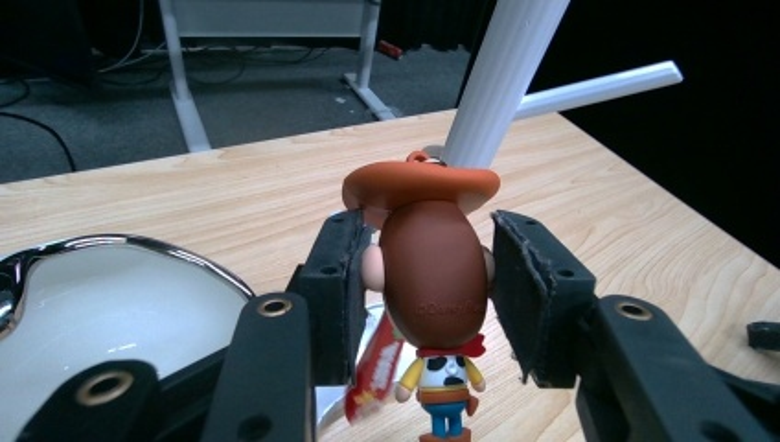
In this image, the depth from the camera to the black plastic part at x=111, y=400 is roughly 6.2 centimetres.
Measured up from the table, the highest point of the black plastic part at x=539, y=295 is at 19.1 centimetres.
